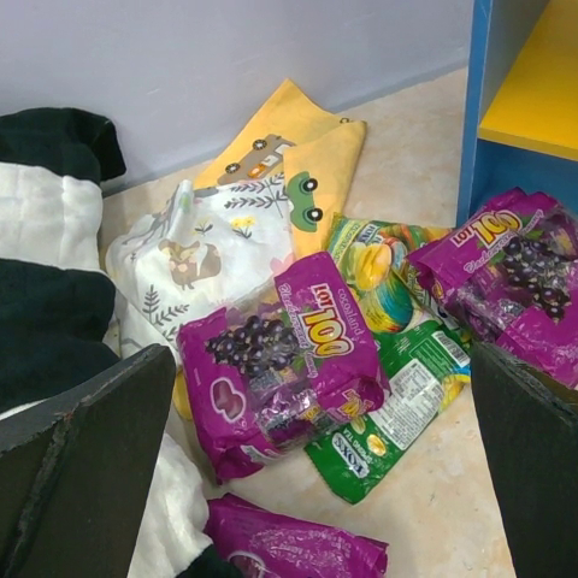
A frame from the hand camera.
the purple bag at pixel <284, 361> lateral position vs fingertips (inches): left by 1
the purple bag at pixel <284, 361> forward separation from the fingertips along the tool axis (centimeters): 14
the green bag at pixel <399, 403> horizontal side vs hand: right
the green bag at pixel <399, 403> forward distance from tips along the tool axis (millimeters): 117
